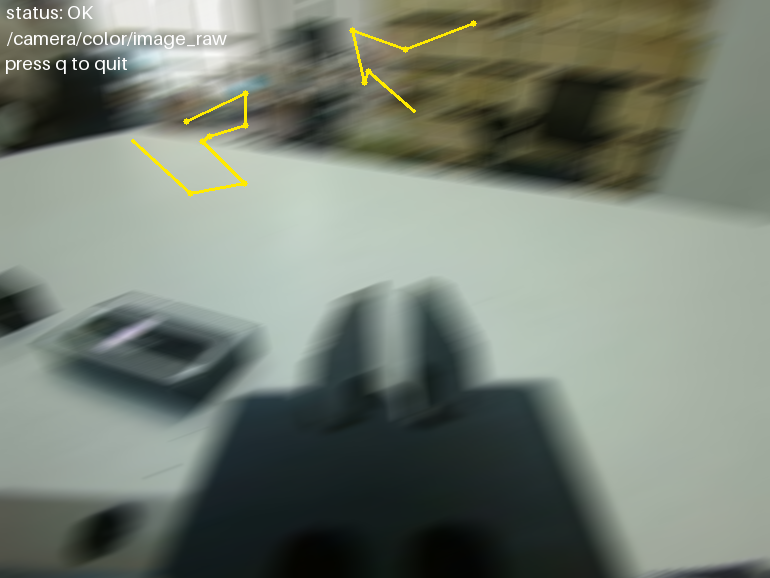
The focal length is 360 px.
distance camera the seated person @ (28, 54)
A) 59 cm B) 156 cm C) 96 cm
B)
